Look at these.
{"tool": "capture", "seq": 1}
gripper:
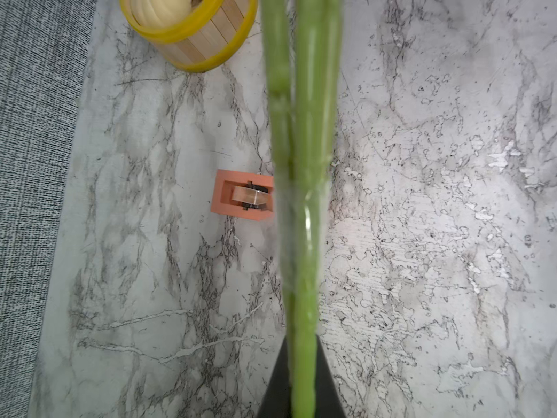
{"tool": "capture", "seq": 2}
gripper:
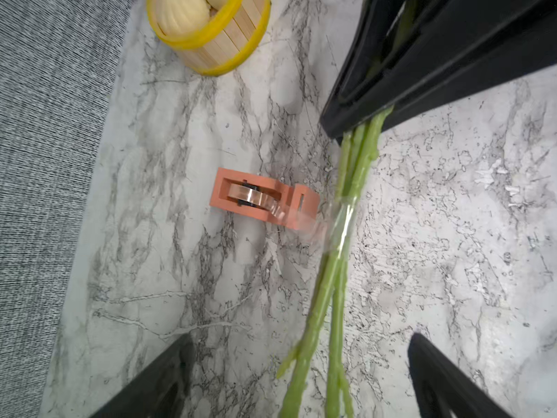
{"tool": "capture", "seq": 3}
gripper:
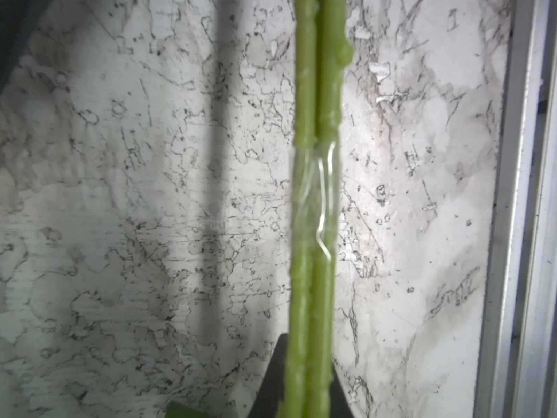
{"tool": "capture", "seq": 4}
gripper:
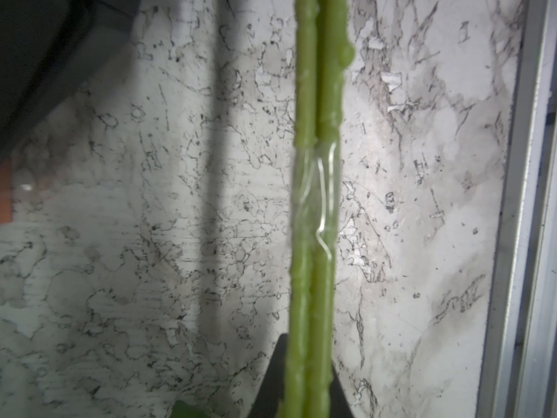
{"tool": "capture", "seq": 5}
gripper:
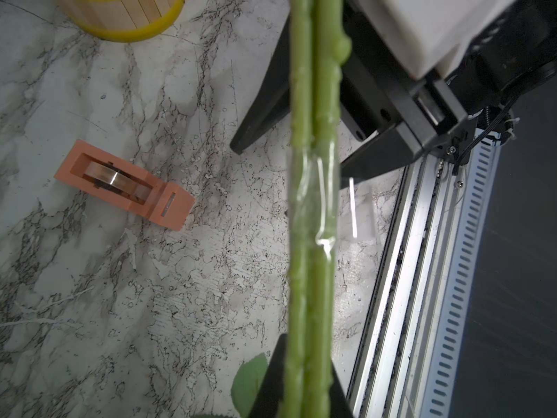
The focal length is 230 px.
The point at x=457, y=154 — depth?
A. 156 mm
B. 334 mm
B
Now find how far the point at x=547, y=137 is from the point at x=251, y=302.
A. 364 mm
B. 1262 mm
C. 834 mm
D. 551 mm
D
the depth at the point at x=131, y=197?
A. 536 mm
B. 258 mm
B
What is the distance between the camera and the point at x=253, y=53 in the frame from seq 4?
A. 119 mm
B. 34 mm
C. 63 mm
A
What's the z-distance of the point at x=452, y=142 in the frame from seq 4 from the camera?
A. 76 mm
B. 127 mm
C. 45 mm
B
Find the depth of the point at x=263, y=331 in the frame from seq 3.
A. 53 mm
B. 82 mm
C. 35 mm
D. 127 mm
D
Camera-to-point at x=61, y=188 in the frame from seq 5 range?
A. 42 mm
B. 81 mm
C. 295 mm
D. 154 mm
C
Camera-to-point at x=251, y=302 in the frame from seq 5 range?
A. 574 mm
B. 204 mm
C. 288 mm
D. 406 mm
C
